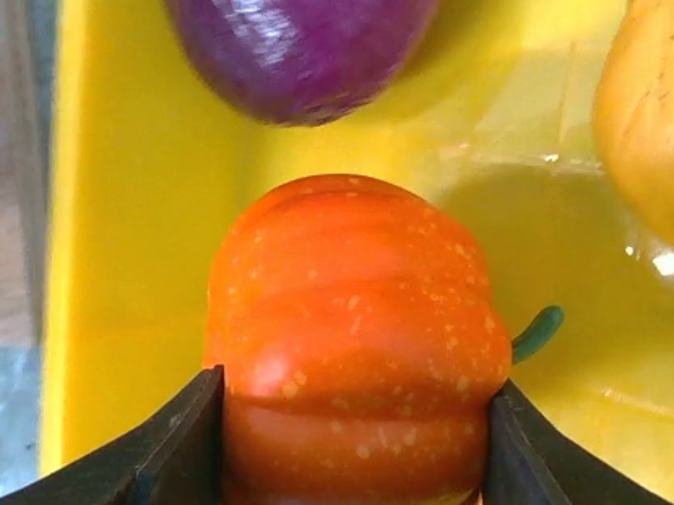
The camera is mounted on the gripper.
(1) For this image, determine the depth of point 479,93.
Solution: about 189 millimetres
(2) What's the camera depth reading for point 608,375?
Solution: about 170 millimetres
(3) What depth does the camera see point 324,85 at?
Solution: about 174 millimetres
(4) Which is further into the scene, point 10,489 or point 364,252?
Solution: point 10,489
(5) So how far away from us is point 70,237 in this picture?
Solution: about 204 millimetres
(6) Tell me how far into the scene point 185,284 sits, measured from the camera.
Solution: about 234 millimetres
